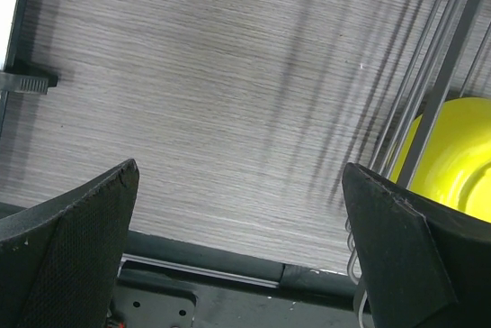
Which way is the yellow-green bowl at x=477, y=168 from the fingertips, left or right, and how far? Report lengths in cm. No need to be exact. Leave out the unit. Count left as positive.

-13

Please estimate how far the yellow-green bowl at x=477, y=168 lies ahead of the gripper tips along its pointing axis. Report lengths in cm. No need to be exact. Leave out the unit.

3

